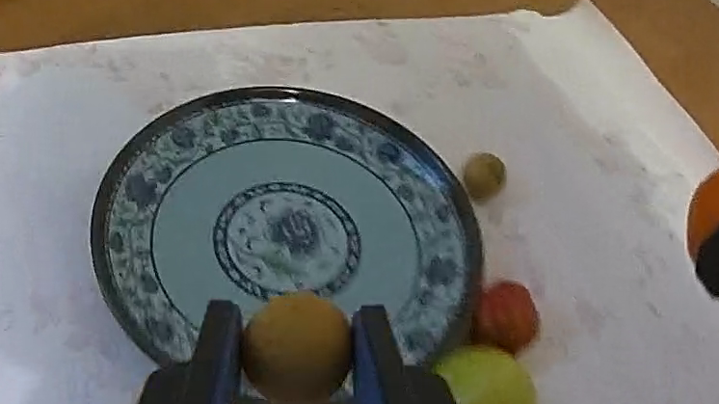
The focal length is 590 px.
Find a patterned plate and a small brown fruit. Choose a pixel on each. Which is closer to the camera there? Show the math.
Patterned plate: pixel (247, 194), depth ~ 28.4 cm
Small brown fruit: pixel (295, 355), depth ~ 11.3 cm
Depths: 11.3 < 28.4
Closer: small brown fruit
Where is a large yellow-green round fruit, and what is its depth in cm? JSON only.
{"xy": [488, 382], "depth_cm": 19.6}
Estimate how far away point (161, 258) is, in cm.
25.3
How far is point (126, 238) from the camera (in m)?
0.252
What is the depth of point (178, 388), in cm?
9.7
